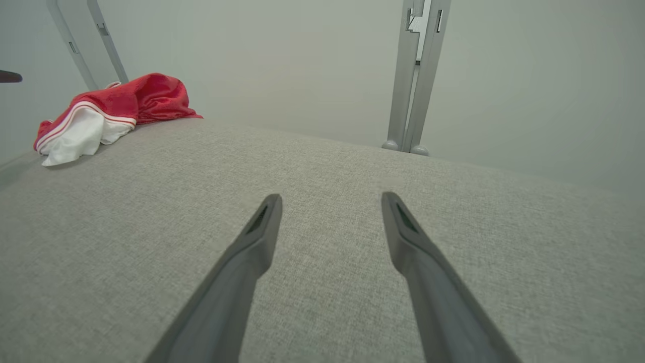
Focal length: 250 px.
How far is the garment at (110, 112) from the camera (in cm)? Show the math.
Real span ≈ 7.2 cm
Opposite edges: (103, 89), (119, 137)
Span in the image = sqrt((119 - 103)^2 + (137 - 89)^2) = 51 px
Distance from the camera = focal length * real span / span in the image = 250 * 7.2 / 51 = 35.3 cm
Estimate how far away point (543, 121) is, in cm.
44.0
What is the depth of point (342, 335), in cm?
12.3
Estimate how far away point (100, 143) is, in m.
0.324
